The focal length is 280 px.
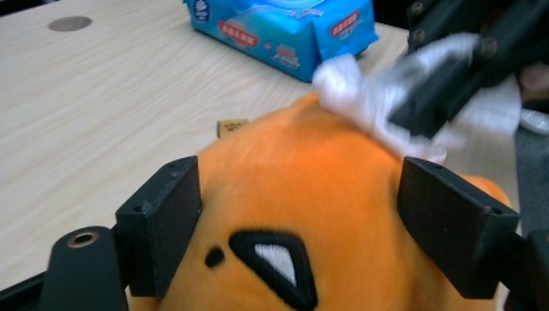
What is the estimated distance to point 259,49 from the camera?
0.29 metres

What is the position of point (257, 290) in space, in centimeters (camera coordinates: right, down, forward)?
(-0.5, 4.1, 8.4)

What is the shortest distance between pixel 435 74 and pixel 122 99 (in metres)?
0.25

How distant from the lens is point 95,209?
17.7 centimetres

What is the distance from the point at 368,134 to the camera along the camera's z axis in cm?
9.4

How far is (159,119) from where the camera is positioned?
238mm

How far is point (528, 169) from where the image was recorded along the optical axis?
1.02 meters

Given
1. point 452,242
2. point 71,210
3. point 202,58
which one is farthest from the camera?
point 202,58

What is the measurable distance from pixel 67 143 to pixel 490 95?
0.888ft

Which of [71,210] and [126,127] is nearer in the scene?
[71,210]

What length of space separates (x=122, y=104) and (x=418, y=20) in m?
0.24

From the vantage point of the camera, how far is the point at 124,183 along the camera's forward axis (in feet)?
0.63

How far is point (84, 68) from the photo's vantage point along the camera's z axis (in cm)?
28.7

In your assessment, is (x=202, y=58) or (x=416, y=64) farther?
(x=202, y=58)

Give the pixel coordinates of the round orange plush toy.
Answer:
(304, 195)

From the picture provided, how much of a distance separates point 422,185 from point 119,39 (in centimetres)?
36.8

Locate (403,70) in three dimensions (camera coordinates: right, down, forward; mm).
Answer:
(51, -33, 110)

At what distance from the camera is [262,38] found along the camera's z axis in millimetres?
283
